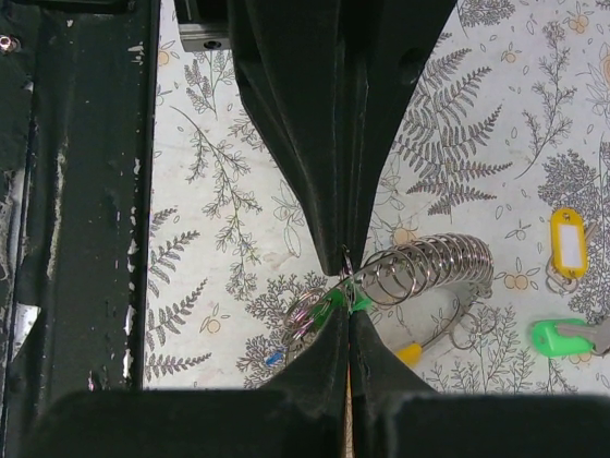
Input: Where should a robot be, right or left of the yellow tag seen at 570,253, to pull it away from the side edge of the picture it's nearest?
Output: left
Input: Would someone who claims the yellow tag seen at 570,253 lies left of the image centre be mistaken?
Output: yes
